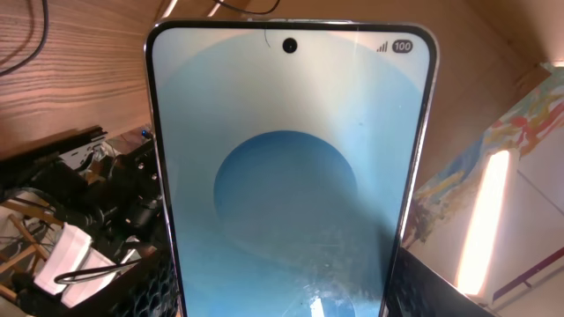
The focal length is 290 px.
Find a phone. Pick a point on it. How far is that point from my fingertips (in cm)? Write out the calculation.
Where the fingertips would meet: at (279, 260), depth ≈ 9.5 cm
Phone: at (291, 99), depth ≈ 7.3 cm
Forward = object depth - fingertip depth = 7.3 - 9.5 = -2.2 cm
Right of the fingertips ≈ 0.3 cm
Down from the fingertips ≈ -4.9 cm
Distance = √(forward² + right² + down²) = √((-2.2)² + 0.3² + (-4.9)²) = 5.4 cm
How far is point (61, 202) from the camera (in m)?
0.44
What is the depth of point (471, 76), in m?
0.79
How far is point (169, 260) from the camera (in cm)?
8.8
